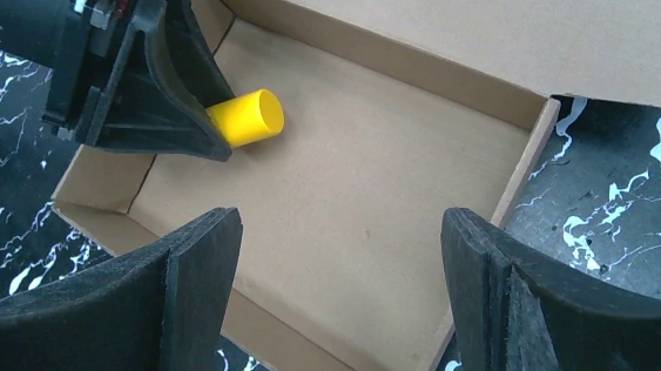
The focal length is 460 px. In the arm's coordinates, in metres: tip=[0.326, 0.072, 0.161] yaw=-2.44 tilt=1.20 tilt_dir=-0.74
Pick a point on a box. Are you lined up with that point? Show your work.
Box: at (415, 14)
Going straight down, the gripper lands at: (415, 259)
Gap right in the picture ~ 0.016 m
Gap up in the picture ~ 0.128 m
Picture right, in the arm's axes = (cos(yaw), sin(yaw)) = (cos(-2.44), sin(-2.44)) = (-0.764, -0.645)
Picture up, in the arm's axes = (-sin(yaw), cos(yaw)) = (0.645, -0.764)
Move = gap right * picture right + gap up * picture up = 0.016 * (-0.764, -0.645) + 0.128 * (0.645, -0.764) = (0.070, -0.108) m
New position = tip + move = (0.326, 0.072) + (0.070, -0.108) = (0.396, -0.036) m
Distance to move = sqrt(0.070**2 + (-0.108)**2) = 0.129 m
Lined up (within 0.02 m)? 0.129 >= 0.02, so no
